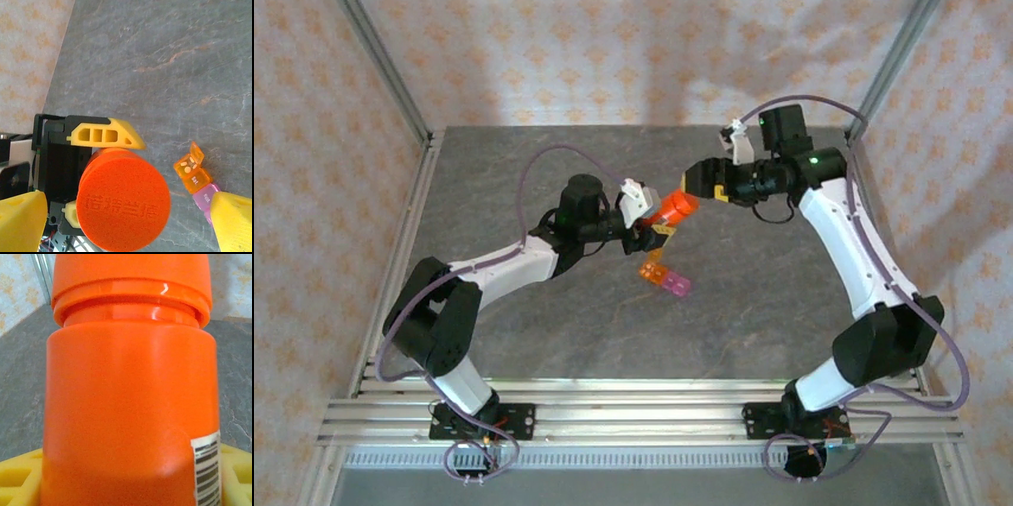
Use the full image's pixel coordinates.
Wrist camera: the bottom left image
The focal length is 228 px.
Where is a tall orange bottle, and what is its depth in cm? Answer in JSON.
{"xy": [129, 402], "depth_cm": 4.9}
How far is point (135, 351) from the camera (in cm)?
4.9
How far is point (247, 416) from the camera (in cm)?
34.3
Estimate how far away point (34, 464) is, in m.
0.070
